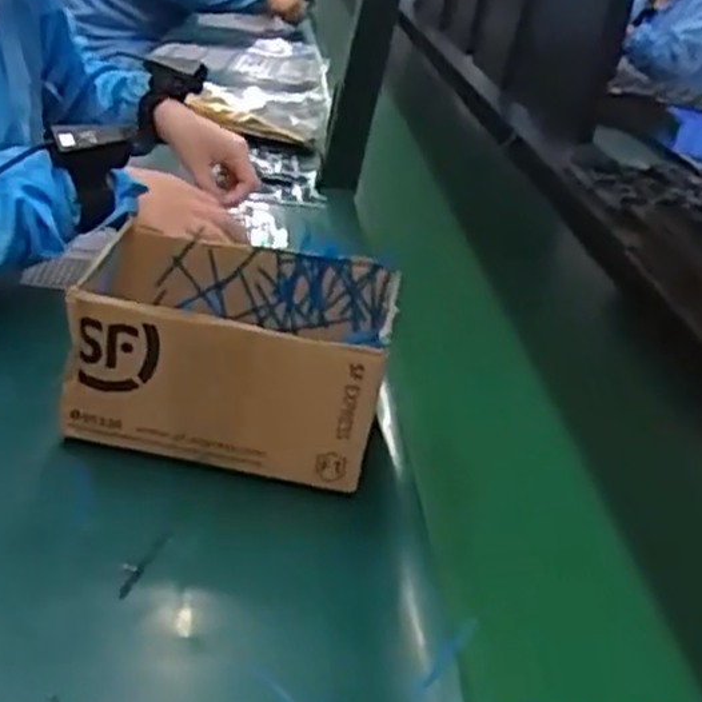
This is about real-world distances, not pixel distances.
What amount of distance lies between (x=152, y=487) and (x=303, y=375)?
120 millimetres

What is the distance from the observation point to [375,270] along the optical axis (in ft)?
2.287

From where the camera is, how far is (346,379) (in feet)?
1.871

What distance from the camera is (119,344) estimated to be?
1.880 feet

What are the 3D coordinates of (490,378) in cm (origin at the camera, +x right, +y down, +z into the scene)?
(12.6, 2.6, 92.5)

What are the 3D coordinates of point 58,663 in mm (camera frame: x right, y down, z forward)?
(-139, 149, 443)

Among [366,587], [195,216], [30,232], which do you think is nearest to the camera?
[366,587]

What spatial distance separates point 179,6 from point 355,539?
6.612ft

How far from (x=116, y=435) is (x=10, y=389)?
0.478ft

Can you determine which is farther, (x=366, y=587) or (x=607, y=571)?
(x=607, y=571)

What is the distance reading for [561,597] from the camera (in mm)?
783

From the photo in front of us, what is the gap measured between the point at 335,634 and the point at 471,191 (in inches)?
48.21

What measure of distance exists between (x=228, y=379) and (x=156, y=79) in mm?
587

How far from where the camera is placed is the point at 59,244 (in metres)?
0.752

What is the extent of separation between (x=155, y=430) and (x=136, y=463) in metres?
0.028

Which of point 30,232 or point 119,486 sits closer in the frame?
point 119,486

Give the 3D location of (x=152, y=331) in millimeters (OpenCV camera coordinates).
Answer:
(-120, -11, 570)

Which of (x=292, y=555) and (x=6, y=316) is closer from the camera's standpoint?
(x=292, y=555)

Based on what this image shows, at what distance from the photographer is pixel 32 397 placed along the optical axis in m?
0.678

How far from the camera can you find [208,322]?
565mm

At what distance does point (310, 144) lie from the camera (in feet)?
4.296

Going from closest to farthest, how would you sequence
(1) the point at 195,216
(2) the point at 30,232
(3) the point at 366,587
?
1. (3) the point at 366,587
2. (2) the point at 30,232
3. (1) the point at 195,216

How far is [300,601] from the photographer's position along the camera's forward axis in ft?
1.712
